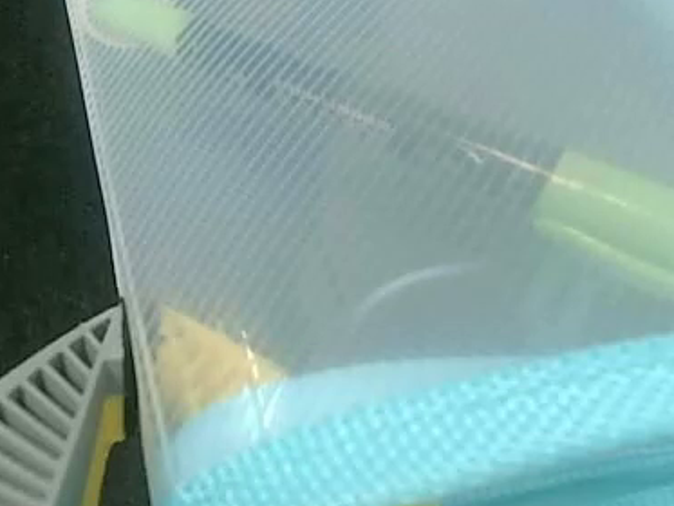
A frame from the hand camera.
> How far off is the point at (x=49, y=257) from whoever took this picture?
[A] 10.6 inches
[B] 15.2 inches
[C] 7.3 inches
[A]
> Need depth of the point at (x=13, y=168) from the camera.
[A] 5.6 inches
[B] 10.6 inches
[B]
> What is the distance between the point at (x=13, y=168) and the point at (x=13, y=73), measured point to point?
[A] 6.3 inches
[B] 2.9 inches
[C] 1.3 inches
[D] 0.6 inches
[C]
